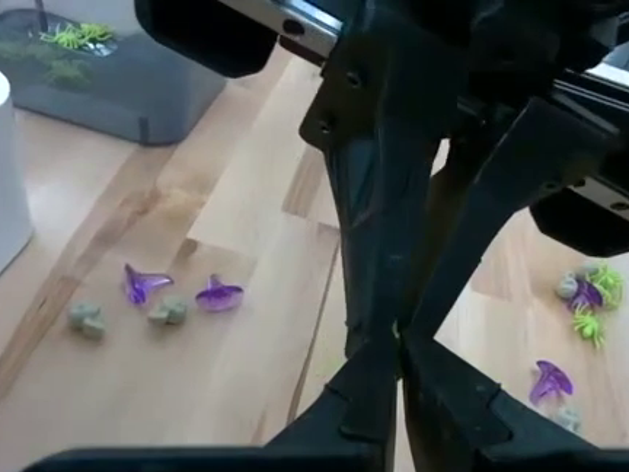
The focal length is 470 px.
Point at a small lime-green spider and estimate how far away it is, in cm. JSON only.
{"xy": [587, 325], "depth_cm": 30.0}
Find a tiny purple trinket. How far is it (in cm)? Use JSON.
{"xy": [554, 383], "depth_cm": 26.7}
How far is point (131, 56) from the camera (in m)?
0.266
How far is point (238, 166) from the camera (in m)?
0.320
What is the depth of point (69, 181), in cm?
27.6
